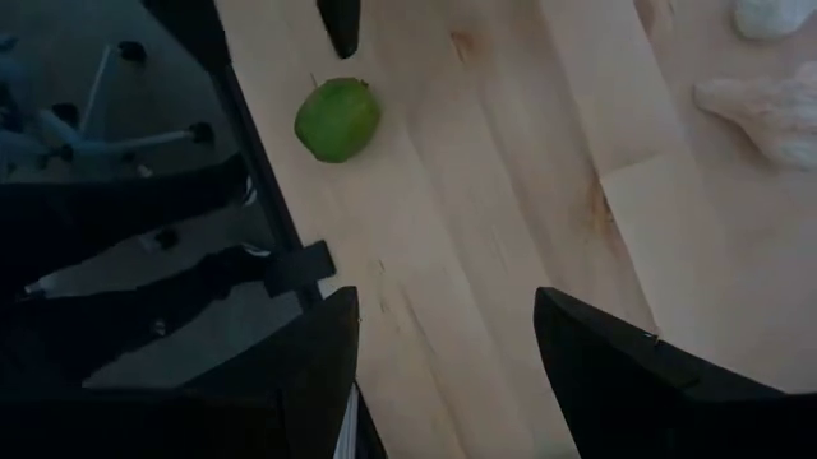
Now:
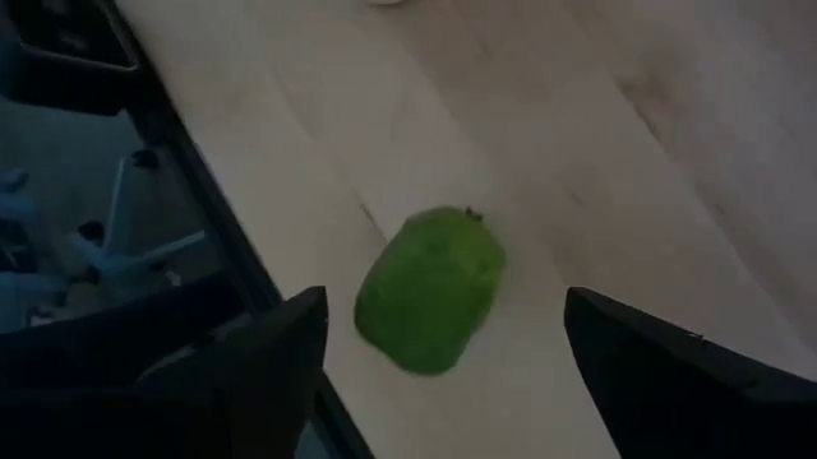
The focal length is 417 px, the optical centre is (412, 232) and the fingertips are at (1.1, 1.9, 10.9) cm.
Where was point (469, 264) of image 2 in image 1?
[356, 103]
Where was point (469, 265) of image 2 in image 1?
[356, 104]
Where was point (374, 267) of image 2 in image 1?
[307, 99]
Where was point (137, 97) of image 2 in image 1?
out of view
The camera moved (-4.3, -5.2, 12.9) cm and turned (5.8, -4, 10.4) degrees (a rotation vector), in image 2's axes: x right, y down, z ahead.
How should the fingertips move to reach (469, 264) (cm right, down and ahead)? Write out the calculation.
In image 1: (356, 103)
Lens distortion: small
Without the rotation = (356, 103) rotated by (-5.8, 4, -10.4) degrees = (368, 158)
Shift in y = 158 - 264 = -106 px
Pixels from centre = 158 - 232 = -74 px
Depth = (focal length * move down - pixels from centre * move ahead) / shift = (417 * (-5.2) - (-74) * 12.9) / (-106) = (-2168.4 - (-954.6)) / (-106) = -1213.8 / (-106) = 11.5 cm
Right of the camera = (x - centre x) * depth / focal length = (469 - 412) * 11.5 / 417 = 1.6 cm
Down from the camera = (y - centre y) * depth / focal length = (264 - 232) * 11.5 / 417 = 0.9 cm
Offset = (right, down, depth) - fingertips = (1.6, 0.9, 11.5) - (1.1, 1.9, 10.9) = (0.5, -1.0, 0.6) cm
If I closed now, would that point be between the fingertips? maybe
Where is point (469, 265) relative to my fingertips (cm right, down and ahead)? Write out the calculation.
In image 1: (356, 104)
Lens distortion: small
Without the rotation = (356, 104) rotated by (-5.8, 4, -10.4) degrees = (369, 159)
Shift in y = 159 - 265 = -106 px
Pixels from centre = 159 - 232 = -73 px
Depth = (focal length * move down - pixels from centre * move ahead) / shift = (417 * (-5.2) - (-73) * 12.9) / (-106) = (-2168.4 - (-941.7)) / (-106) = -1226.7 / (-106) = 11.6 cm
Right of the camera = (x - centre x) * depth / focal length = (469 - 412) * 11.6 / 417 = 1.6 cm
Down from the camera = (y - centre y) * depth / focal length = (265 - 232) * 11.6 / 417 = 0.9 cm
Offset = (right, down, depth) - fingertips = (1.6, 0.9, 11.6) - (1.1, 1.9, 10.9) = (0.5, -1.0, 0.7) cm
If I closed now, would that point be between the fingertips? maybe
